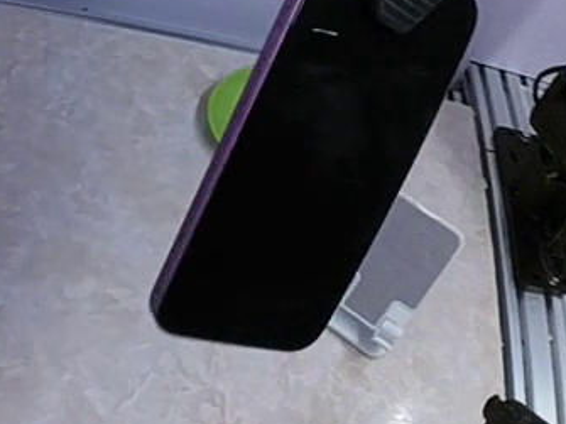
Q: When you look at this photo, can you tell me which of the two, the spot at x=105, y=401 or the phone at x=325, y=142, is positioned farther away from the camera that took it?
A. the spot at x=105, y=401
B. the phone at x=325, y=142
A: A.
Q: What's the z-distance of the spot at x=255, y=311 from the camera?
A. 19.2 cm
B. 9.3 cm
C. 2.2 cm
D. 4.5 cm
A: A.
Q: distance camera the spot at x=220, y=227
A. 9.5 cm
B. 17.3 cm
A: B.
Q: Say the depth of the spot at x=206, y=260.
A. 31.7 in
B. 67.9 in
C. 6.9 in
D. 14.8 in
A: C.
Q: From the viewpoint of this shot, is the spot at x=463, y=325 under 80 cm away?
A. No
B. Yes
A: B.
